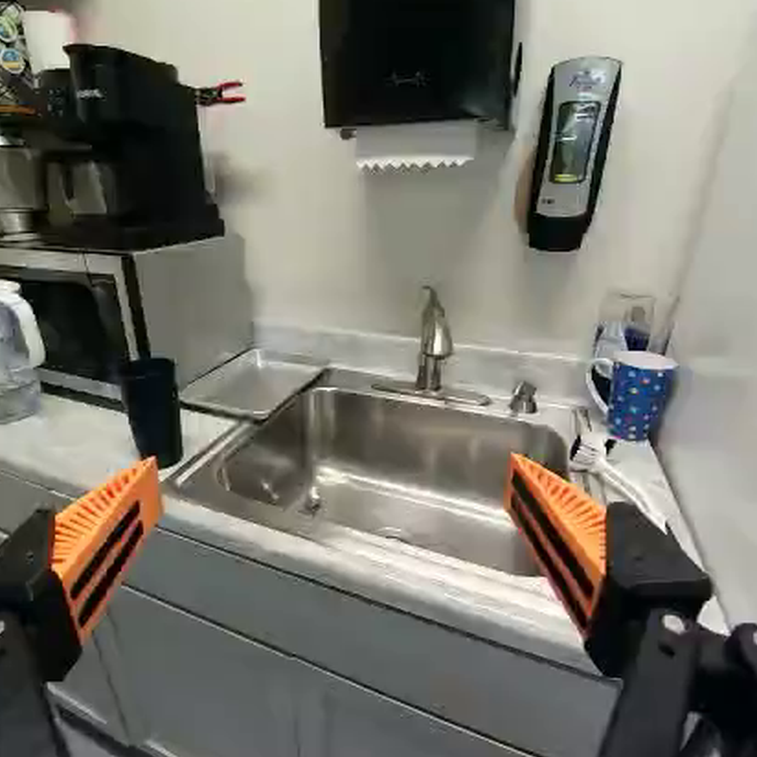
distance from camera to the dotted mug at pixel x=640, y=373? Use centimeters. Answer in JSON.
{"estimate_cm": 70}
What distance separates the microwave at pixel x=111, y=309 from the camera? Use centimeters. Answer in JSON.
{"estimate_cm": 80}
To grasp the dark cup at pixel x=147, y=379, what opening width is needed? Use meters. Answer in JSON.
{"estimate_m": 0.08}
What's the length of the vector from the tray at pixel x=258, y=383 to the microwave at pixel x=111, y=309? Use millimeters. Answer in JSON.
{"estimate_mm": 324}
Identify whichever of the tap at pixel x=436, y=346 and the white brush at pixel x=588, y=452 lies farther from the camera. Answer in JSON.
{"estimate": "tap"}
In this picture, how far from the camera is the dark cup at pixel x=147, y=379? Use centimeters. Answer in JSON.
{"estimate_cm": 67}
